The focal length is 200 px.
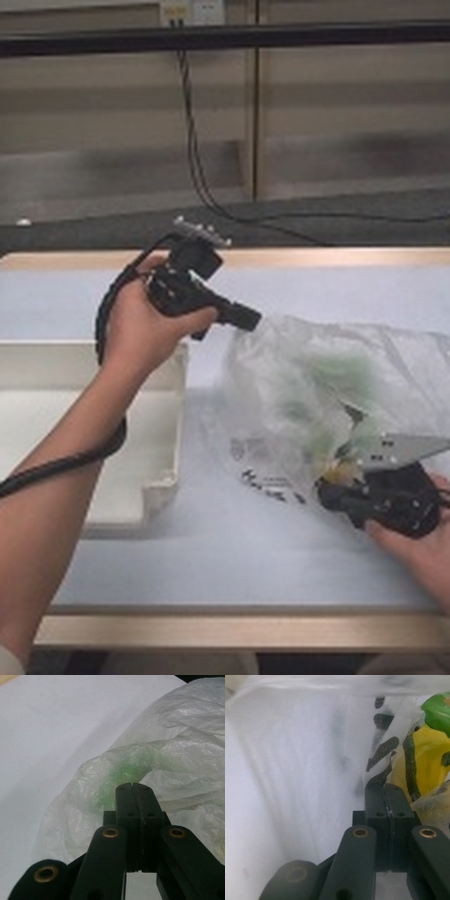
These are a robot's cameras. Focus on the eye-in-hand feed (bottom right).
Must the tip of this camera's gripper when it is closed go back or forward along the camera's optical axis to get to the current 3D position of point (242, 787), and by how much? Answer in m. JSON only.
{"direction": "forward", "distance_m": 0.045}

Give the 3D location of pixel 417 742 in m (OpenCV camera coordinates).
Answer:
(0.042, -0.024, 0.103)

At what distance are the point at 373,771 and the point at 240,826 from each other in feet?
0.300

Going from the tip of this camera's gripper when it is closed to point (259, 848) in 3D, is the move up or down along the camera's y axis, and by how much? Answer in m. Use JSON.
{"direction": "down", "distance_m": 0.029}

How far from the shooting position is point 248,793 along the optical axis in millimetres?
152

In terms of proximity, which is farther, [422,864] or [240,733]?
[240,733]

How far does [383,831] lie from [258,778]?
0.368 feet

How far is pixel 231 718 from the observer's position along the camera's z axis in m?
0.207

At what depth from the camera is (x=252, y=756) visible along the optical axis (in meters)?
0.173

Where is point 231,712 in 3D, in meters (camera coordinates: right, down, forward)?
(-0.102, -0.073, 0.213)

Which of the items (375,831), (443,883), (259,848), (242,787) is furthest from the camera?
(242,787)

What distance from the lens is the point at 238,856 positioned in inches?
5.01

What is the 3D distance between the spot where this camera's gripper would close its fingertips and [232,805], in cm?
10.1

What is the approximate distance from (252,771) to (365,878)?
0.449 feet

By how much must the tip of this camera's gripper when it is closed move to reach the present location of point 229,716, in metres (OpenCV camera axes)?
(-0.126, -0.075, 0.099)

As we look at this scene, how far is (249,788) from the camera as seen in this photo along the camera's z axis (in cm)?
15.3

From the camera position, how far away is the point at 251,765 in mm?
167

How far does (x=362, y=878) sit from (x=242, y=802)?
120 mm

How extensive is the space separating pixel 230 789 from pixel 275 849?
0.063 m

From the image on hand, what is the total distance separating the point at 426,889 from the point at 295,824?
90mm

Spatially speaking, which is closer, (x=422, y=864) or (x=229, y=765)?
(x=422, y=864)

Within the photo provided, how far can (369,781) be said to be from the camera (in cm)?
11.7

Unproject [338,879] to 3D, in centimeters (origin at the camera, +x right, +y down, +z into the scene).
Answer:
(0.1, 2.3, 5.1)

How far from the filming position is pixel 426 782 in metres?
0.099

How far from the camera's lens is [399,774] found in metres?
0.109

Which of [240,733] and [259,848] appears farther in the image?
[240,733]

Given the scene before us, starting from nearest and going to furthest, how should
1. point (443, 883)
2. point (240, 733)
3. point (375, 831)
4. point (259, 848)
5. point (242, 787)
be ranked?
point (443, 883) → point (375, 831) → point (259, 848) → point (242, 787) → point (240, 733)
